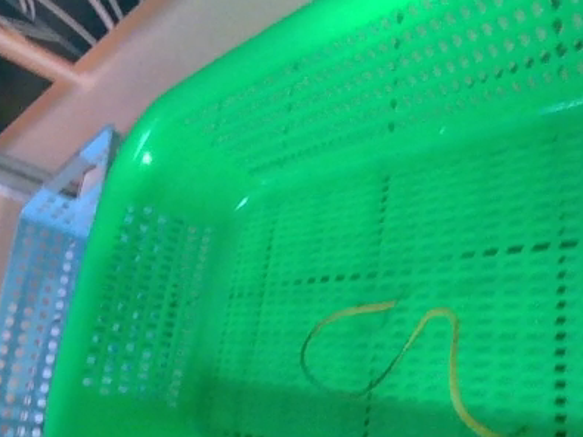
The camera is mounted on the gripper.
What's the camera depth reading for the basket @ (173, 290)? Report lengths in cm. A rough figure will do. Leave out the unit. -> 41
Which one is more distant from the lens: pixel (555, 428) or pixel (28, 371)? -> pixel (28, 371)
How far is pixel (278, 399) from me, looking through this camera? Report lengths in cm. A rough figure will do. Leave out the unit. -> 35
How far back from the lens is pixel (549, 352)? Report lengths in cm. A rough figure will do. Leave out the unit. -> 24
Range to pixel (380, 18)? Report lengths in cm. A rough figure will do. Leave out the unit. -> 27
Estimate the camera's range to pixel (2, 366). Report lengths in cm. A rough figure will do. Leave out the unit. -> 54
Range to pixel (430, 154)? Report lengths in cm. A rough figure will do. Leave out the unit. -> 33
